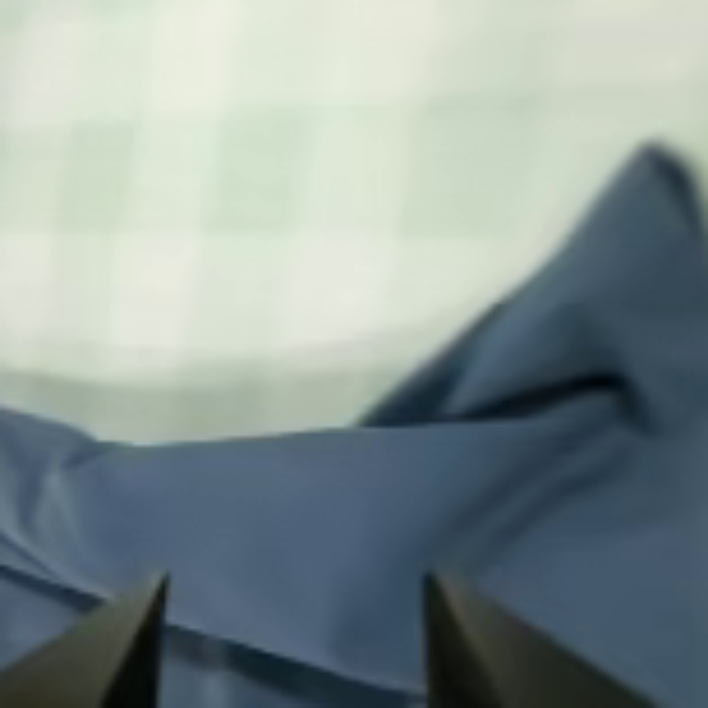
Question: Less than 400 mm between the lens and the surface at (632, 71)? (yes/no)
Answer: Yes.

Question: If I'm looking through this camera, how far away is the surface at (521, 673) (mm)?
Answer: 149

Question: Estimate how far from the lens the surface at (673, 411) is. Use mm.
Answer: 253

Question: What distance is the surface at (701, 641) from the camera at (mm)?
Answer: 245

Question: Out of the surface at (305, 71) and the surface at (682, 526), which one is the farther away?
Answer: surface at (305, 71)

Question: Along the viewing direction, how far away is the surface at (25, 103) (mm)?
Answer: 412

